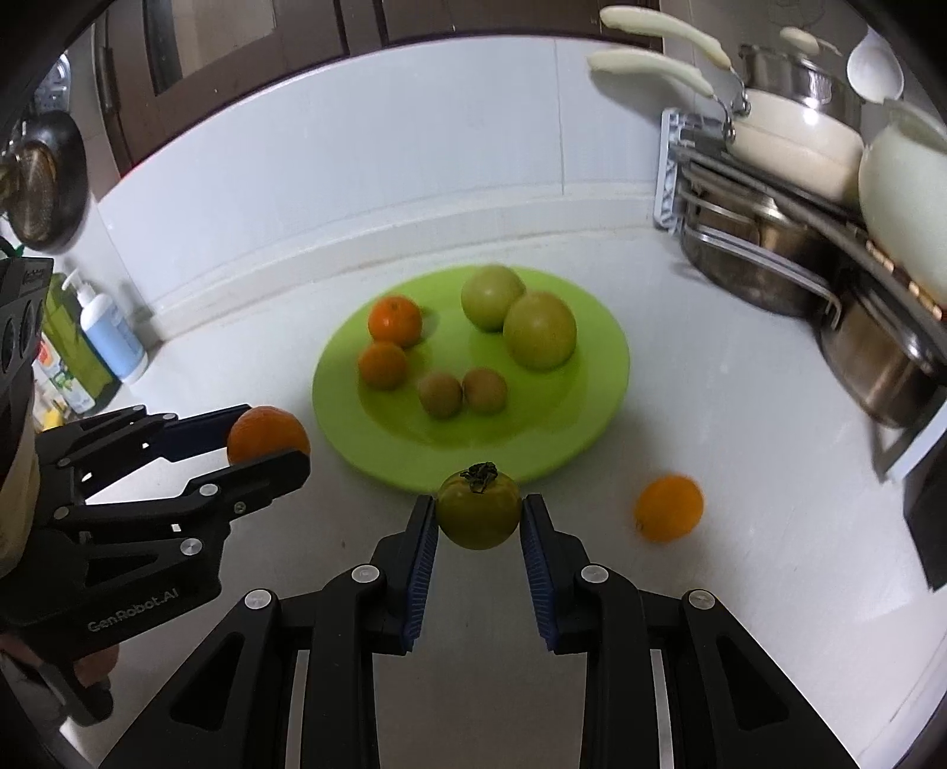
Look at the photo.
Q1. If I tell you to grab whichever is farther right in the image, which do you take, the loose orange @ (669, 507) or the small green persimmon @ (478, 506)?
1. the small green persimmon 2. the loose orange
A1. 2.

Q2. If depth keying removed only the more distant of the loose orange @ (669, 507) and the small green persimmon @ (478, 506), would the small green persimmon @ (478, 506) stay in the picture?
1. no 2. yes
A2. 2.

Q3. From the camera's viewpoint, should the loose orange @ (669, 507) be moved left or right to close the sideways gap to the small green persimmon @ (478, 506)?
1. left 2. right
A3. 1.

